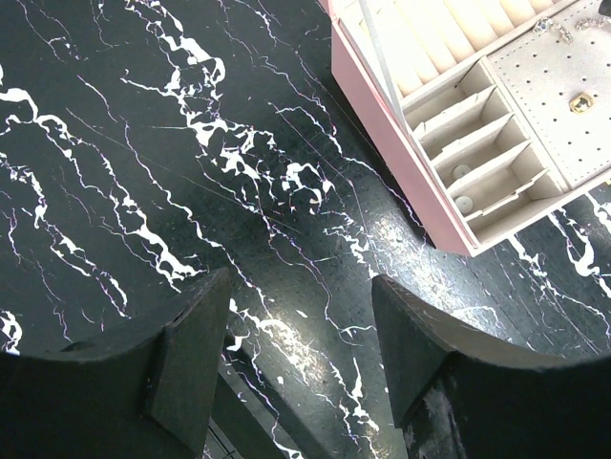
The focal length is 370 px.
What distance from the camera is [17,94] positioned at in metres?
0.33

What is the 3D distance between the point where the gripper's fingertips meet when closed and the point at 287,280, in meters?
0.17

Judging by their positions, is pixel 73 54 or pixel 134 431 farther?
pixel 73 54

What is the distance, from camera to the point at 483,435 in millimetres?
62

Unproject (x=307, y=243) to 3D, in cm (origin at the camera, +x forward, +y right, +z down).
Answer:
(31.2, 0.1, 0.9)

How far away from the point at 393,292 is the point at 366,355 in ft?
0.69

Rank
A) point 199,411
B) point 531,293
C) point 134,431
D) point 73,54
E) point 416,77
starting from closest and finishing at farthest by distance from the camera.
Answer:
1. point 134,431
2. point 199,411
3. point 416,77
4. point 531,293
5. point 73,54

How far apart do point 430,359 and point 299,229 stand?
0.23 m

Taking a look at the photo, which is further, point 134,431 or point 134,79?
point 134,79

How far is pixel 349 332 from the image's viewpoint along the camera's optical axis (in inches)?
12.23

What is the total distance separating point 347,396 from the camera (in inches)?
12.26

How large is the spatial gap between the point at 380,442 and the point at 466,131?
0.841 ft

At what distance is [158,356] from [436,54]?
0.795 feet

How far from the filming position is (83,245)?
32.3 cm

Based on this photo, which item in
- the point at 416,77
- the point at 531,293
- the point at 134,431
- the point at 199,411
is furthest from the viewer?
the point at 531,293

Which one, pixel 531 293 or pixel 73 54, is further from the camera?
pixel 73 54

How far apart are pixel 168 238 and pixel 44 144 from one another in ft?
0.46

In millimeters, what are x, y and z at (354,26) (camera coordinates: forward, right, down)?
(237, 31, -132)

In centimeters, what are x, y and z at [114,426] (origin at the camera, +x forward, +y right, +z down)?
(6.2, -3.3, 3.3)

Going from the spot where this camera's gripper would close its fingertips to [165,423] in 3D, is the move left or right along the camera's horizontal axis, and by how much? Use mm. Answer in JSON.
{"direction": "left", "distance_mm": 29}

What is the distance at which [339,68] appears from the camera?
276 mm

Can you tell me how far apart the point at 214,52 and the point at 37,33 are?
0.522 ft

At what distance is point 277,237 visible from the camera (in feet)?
1.03

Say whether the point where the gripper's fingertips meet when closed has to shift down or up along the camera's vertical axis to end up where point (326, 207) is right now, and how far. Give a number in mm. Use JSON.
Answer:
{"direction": "up", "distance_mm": 40}

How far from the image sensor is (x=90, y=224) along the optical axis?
32.3cm

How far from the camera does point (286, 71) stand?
31.1 cm

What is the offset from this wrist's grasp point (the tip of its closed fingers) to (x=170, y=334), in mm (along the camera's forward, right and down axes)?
(-65, -29, 4)
